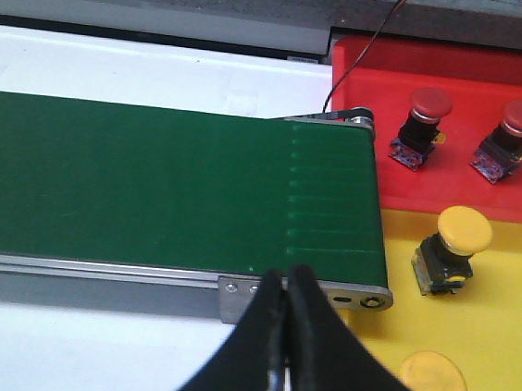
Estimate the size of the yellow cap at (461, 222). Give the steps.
True span ≈ 3.6 cm
Opposite edges: (455, 206), (474, 253)
Apparent span = sqrt((474 - 455)^2 + (253 - 206)^2) = 51 px
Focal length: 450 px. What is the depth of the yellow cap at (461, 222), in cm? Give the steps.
Distance from the camera = focal length * true span / apparent span = 450 * 3.6 / 51 = 31.8 cm
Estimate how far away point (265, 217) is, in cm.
32.3
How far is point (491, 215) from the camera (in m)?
0.385
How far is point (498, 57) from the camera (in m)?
0.530
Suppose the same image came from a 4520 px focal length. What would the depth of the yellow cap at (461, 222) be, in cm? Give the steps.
Distance from the camera = focal length * true span / apparent span = 4520 * 3.6 / 51 = 319.1 cm
